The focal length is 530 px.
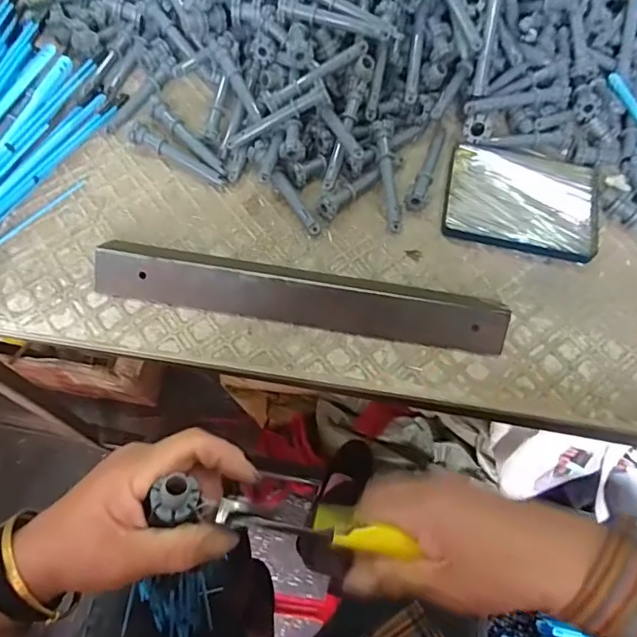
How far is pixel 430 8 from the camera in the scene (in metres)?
0.492

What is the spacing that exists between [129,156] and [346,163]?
0.192 metres

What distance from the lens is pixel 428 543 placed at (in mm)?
259

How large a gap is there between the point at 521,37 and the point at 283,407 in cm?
80.1

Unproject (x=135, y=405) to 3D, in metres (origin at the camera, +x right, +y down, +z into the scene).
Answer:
(-0.379, 0.179, 1.070)

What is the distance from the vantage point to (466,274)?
0.443 meters

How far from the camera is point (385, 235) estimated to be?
45.3 cm

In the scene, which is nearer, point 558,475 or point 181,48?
point 181,48

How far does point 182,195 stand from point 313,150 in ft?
0.395

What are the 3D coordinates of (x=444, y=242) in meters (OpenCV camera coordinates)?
(0.106, -0.064, 0.454)

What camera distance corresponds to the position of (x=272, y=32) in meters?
0.472

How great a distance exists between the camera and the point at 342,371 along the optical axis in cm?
40.0

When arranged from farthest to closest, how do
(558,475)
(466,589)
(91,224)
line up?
1. (558,475)
2. (91,224)
3. (466,589)

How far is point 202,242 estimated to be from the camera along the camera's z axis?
0.437 meters

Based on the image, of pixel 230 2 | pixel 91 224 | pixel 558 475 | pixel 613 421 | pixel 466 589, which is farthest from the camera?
pixel 558 475

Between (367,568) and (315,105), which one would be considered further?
(315,105)

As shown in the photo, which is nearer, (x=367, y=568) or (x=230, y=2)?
(x=367, y=568)

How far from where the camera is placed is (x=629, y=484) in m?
0.751

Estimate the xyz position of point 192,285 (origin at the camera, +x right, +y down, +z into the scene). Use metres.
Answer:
(-0.096, -0.025, 0.399)

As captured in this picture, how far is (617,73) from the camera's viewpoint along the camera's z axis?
1.666 ft

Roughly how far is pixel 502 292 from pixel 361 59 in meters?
0.227

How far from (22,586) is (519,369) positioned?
35.6 cm
